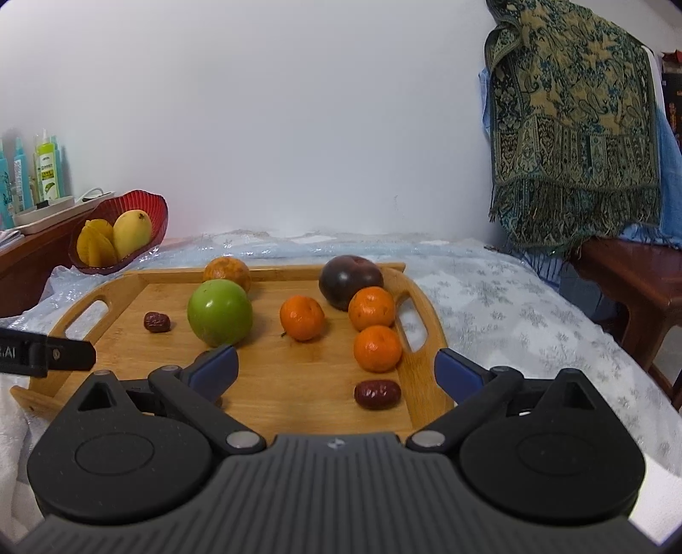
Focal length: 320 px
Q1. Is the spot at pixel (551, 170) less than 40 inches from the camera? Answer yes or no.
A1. yes

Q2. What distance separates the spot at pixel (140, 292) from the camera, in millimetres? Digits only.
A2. 356

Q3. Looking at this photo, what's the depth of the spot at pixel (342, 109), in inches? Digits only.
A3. 24.2

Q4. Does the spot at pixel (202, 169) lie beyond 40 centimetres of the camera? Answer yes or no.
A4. yes

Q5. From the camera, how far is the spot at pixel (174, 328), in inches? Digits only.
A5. 11.3

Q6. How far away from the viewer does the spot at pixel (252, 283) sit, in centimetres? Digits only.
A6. 37.8

